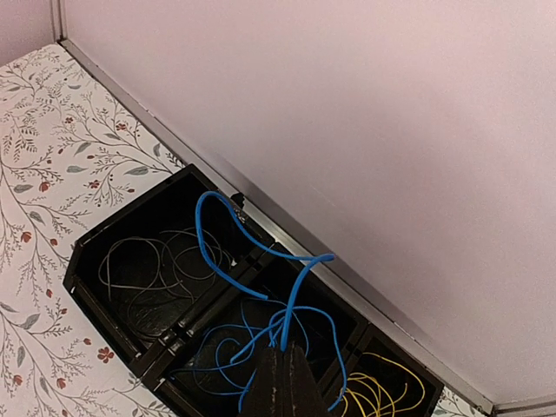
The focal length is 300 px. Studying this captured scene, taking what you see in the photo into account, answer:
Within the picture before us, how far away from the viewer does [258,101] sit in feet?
0.988

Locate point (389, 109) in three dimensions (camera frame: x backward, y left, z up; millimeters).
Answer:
(-221, -90, 80)

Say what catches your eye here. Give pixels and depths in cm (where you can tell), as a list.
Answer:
- thin blue cable [198, 233]
- pale lilac back wall [365, 114]: 23.8 cm
- black plastic three-compartment tray [199, 307]: 22.2 cm

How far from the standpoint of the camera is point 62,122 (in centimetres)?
36.2

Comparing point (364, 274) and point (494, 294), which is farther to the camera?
point (364, 274)

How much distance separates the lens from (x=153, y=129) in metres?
0.425

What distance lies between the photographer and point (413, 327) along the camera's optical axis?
35.6cm

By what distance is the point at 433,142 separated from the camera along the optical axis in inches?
8.40

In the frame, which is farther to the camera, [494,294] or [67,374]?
[494,294]

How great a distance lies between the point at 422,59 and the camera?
0.181 metres

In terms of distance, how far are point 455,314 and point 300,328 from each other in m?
0.188

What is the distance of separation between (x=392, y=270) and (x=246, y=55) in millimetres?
286

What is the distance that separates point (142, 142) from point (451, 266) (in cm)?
42.4

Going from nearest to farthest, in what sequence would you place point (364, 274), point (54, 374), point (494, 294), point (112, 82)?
point (54, 374) < point (494, 294) < point (364, 274) < point (112, 82)

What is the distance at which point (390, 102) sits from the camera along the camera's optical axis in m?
0.217

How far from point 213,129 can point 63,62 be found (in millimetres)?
396

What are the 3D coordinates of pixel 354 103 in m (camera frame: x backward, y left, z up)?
(-0.239, -0.064, 0.088)

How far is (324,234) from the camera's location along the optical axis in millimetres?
357
